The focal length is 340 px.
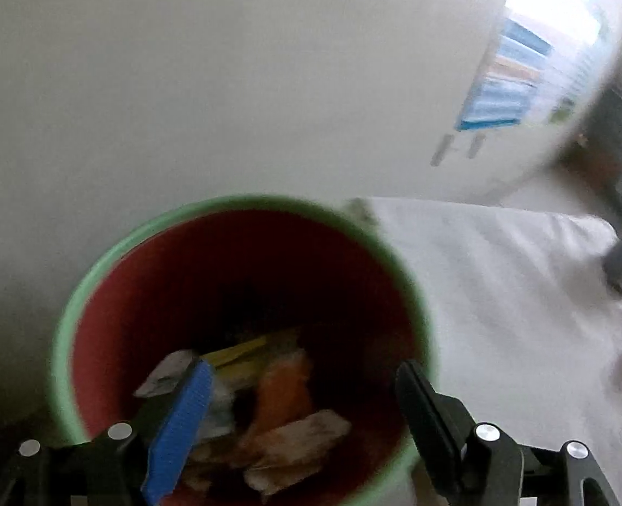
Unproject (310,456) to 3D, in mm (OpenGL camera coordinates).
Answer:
(0, -158, -227)

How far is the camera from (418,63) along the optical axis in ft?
1.382

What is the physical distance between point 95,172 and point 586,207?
2222 mm

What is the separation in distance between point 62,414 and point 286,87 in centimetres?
35.5

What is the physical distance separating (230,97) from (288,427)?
0.310m

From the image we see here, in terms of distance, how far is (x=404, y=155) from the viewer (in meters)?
0.589

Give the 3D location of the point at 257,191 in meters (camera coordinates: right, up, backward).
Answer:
(-0.070, 0.081, -0.431)

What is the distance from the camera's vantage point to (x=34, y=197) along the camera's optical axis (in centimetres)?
23.0

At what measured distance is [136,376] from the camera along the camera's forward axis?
0.795 ft

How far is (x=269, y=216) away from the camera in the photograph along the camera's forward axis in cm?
26.2

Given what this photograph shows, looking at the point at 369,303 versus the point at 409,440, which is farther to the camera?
the point at 369,303

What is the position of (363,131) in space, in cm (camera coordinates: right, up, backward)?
(7.7, 18.0, -46.9)

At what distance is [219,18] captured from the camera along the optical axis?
0.767 ft

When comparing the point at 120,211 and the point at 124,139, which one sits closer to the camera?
the point at 124,139

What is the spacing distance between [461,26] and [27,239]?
0.644m

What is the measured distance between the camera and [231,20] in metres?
0.241

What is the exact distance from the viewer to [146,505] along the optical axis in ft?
0.168

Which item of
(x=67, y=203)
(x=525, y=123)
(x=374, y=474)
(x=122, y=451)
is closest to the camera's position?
(x=122, y=451)

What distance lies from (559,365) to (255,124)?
15.76 inches

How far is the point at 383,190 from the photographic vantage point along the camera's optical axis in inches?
25.01

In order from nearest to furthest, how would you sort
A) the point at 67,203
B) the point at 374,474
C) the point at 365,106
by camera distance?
1. the point at 374,474
2. the point at 67,203
3. the point at 365,106

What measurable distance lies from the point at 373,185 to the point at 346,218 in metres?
0.372

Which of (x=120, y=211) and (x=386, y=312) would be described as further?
(x=120, y=211)
